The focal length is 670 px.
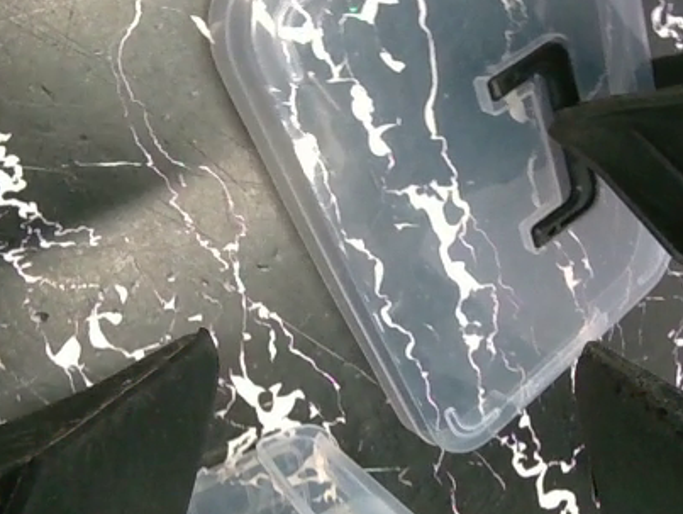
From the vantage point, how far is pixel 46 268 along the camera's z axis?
203 millimetres

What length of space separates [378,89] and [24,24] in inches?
4.47

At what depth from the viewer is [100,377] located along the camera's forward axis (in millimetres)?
220

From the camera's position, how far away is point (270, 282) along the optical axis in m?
0.241

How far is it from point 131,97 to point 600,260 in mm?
243

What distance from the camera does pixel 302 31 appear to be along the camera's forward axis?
0.221m

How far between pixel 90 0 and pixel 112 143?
39mm

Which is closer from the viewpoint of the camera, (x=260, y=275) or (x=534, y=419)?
(x=260, y=275)

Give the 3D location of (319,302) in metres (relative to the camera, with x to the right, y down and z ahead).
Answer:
(-0.008, 0.017, 0.255)

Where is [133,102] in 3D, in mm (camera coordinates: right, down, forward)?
(-61, -45, 202)

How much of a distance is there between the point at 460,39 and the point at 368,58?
4.2 centimetres

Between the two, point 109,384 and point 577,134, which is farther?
point 577,134

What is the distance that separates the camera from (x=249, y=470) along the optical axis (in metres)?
0.259

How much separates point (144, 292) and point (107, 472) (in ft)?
0.414

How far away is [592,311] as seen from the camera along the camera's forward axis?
1.124 feet

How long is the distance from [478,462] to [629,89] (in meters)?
0.198

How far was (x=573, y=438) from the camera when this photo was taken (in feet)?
1.206

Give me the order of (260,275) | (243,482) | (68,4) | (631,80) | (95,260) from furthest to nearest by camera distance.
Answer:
(631,80) → (243,482) → (260,275) → (95,260) → (68,4)

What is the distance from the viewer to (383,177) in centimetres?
25.3

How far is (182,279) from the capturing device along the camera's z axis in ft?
0.736

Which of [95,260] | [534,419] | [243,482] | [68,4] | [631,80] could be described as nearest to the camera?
[68,4]

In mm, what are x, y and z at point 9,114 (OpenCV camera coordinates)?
(-89, -38, 187)
